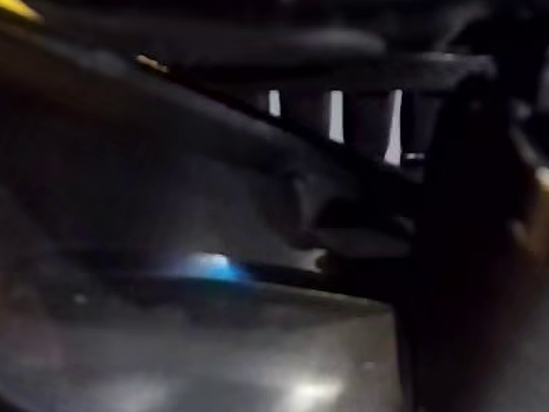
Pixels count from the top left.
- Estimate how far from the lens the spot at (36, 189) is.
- 0.094 m.
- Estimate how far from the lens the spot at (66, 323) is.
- 0.100 m.
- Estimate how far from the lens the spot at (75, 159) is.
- 0.090 m.
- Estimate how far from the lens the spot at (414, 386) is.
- 0.083 m.
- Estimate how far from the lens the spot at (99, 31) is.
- 0.063 m.
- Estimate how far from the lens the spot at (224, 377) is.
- 0.104 m.
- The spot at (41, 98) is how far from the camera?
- 0.086 m.
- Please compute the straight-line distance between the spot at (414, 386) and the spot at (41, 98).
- 0.093 m.
